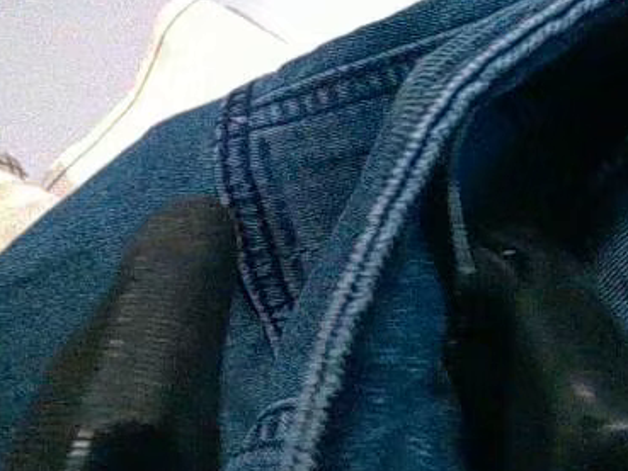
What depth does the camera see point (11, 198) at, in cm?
around 34.0cm

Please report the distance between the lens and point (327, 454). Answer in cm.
around 7.2cm

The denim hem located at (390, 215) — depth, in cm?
around 7.4cm

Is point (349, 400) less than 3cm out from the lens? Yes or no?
no

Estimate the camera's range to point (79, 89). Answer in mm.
around 432mm

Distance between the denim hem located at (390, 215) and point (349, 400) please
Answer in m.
around 0.020m

